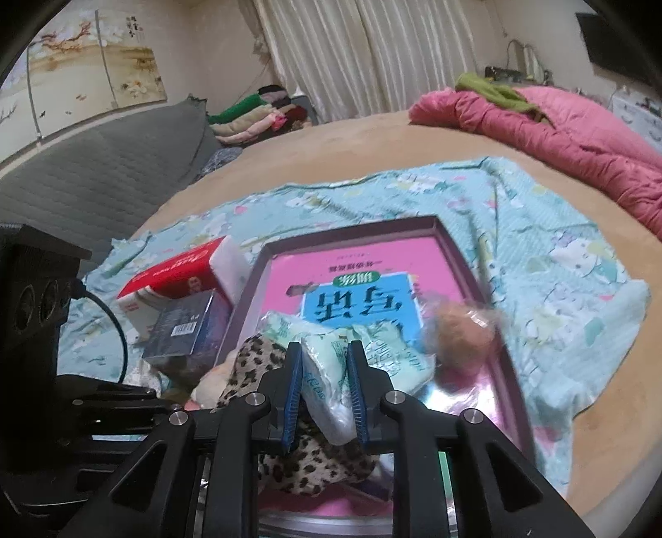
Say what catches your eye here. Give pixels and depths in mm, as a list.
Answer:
- pale tissue pack [327, 384]: 105 mm
- tray [453, 258]: 244 mm

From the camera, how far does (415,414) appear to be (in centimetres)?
6.8

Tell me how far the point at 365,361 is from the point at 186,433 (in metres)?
0.07

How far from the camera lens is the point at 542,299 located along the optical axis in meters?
0.18

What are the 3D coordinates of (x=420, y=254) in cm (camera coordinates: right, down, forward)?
(10.6, -3.3, 27.5)

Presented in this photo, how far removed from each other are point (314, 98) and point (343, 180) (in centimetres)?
234.5

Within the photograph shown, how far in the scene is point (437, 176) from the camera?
0.44 meters

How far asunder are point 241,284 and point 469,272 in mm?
233

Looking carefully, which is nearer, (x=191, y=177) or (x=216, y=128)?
(x=191, y=177)

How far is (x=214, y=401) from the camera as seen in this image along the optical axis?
0.472 feet

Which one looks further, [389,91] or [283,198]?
[389,91]

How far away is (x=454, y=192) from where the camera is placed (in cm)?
37.5

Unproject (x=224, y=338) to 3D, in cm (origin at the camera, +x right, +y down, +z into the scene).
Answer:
(-9.1, 4.9, 21.4)

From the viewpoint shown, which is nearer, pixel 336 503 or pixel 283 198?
pixel 336 503

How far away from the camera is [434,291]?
0.761ft

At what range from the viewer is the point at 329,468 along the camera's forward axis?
0.341 feet

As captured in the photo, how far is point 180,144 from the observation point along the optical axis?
116.3 cm

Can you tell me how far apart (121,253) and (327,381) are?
2.681 feet
